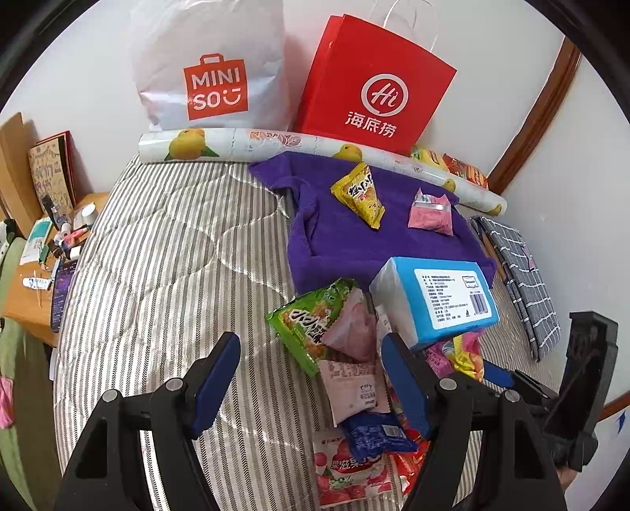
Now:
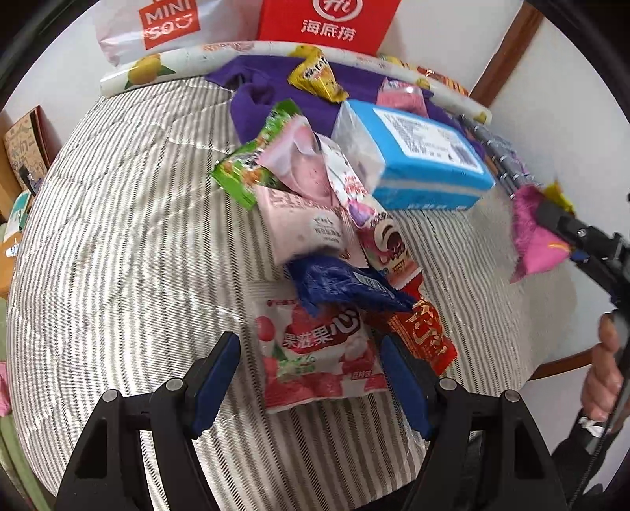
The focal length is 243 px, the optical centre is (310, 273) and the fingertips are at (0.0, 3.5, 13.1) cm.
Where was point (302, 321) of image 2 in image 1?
[344, 452]
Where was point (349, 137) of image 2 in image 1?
[390, 298]
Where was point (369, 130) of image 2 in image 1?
[407, 296]
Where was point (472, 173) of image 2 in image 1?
[483, 321]
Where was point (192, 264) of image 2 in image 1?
[262, 410]
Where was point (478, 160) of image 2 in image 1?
[489, 299]
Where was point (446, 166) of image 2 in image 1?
[463, 326]
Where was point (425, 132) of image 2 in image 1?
[451, 286]
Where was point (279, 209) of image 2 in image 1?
[337, 383]
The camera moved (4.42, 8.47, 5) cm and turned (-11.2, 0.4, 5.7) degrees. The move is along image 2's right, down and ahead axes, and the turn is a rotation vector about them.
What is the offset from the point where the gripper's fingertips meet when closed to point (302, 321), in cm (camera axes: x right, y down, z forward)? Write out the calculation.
In image 1: (344, 452)
Lens distortion: too large to triangulate
Depth ≈ 12.9 cm
Right of the camera = (x − centre x) × depth / focal length = (302 − 310) × 12.9 / 243 = -0.4 cm
Down from the camera = (y − centre y) × depth / focal length = (321 − 273) × 12.9 / 243 = 2.5 cm
Offset = (right, down, depth) − fingertips = (-0.4, 2.5, 12.9) − (0.0, 3.5, 13.1) = (-0.4, -1.0, -0.2) cm
Is that point where the fingertips would close? yes
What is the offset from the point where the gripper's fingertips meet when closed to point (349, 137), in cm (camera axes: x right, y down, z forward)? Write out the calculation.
In image 1: (390, 298)
Lens distortion: too large to triangulate
Depth ≈ 17.5 cm
Right of the camera ≈ 3.2 cm
Down from the camera ≈ -11.2 cm
Offset = (right, down, depth) − fingertips = (3.2, -11.2, 17.5) − (0.0, 3.5, 13.1) = (3.2, -14.7, 4.4) cm
Is that point where the fingertips would close? no
